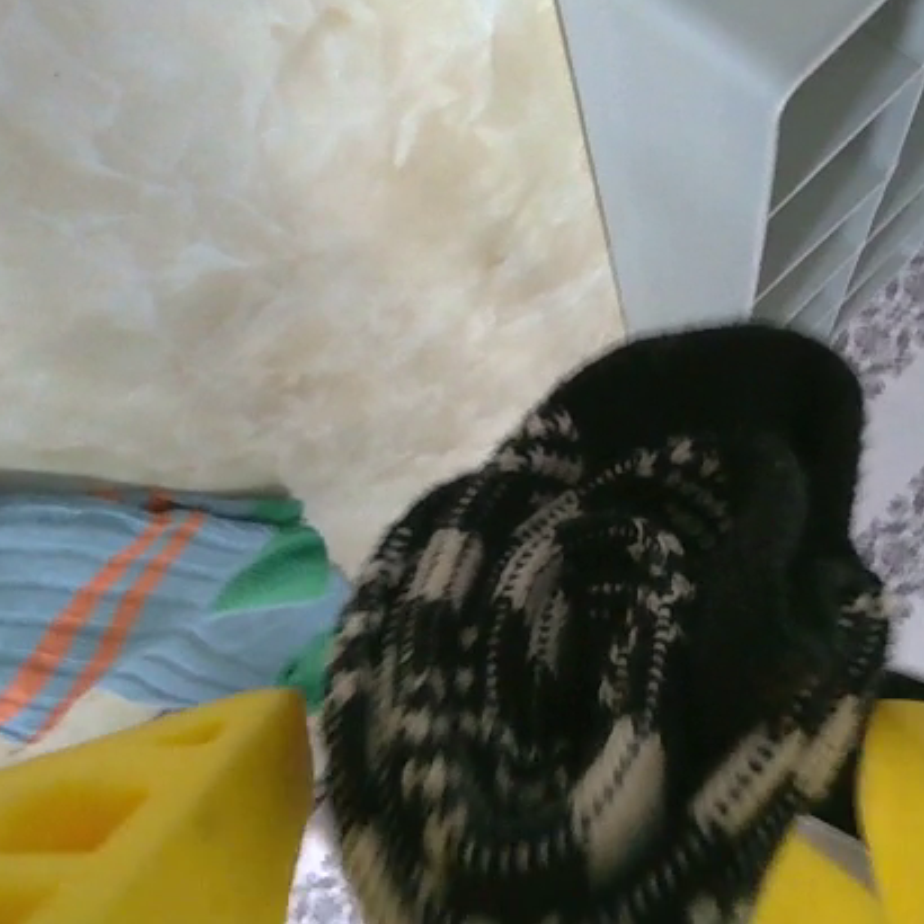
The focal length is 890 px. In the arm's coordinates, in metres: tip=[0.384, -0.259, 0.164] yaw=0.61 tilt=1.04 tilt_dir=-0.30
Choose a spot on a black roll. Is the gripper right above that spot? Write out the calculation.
Black roll: pixel (596, 636)
Where the gripper would land: (411, 561)
Offset right in the picture ≈ 0.007 m
Offset up in the picture ≈ 0.011 m, ignoring height (the point only appears below the landing spot because of the viewpoint)
Picture right, in the arm's axes = (cos(yaw), sin(yaw)) = (cos(0.61), sin(0.61)) = (0.820, 0.573)
Picture up, in the arm's axes = (-sin(yaw), cos(yaw)) = (-0.573, 0.820)
Move = offset right * picture right + offset up * picture up = 0.007 * (0.820, 0.573) + 0.011 * (-0.573, 0.820) = (-0.001, 0.013) m
New position = tip + move = (0.384, -0.259) + (-0.001, 0.013) = (0.383, -0.246) m
Length of the move = sqrt((-0.001)^2 + 0.013^2) = 0.013 m
Lined up (within 0.02 m)? 0.013 < 0.02, so yes
